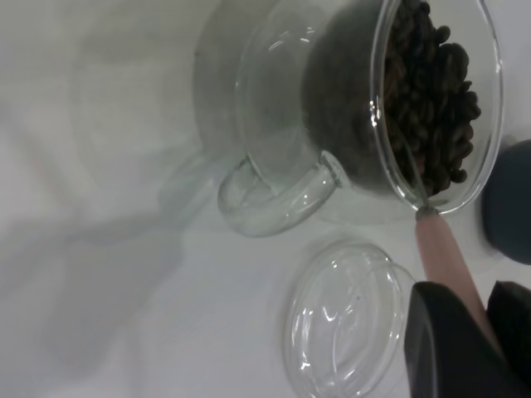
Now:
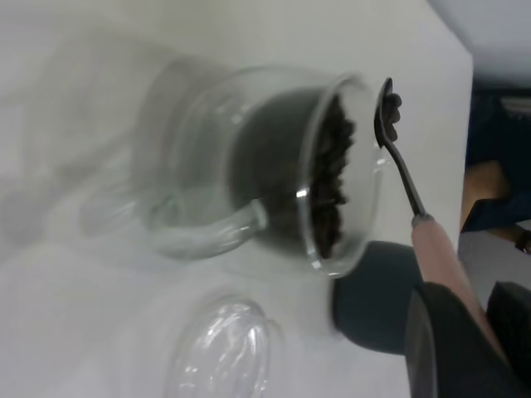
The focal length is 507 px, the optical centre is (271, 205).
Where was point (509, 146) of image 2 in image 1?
out of view
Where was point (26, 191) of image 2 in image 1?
[81, 187]
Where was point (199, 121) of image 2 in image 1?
[264, 59]
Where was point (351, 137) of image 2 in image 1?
[445, 36]
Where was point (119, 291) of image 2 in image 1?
[210, 262]
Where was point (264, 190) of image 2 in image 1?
[334, 133]
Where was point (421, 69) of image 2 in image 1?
out of view
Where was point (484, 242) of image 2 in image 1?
out of view
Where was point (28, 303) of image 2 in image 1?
[113, 295]
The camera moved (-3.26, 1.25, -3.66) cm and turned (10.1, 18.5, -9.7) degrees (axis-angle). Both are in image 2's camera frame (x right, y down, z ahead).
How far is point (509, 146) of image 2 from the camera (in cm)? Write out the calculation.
Match in image 1: out of view, so can't triangulate
Depth ≈ 122.7 cm
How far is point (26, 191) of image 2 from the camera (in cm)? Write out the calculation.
Match in image 1: (81, 187)
Lens distortion: small
With the camera's turn undone = (81, 187) rotated by (-10.1, -18.5, 9.7) degrees = (-142, 228)
Shift in x = -142 - 26 = -168 px
Pixels from centre = -142 - 271 = -413 px
Depth = (focal length × move right - pixels from centre × move ahead) / shift = (507 × (-3.26) - (-413) × (-3.66)) / (-168) = (-1652.82 - 1511.58) / (-168) = -3164.4 / (-168) = 18.8 cm
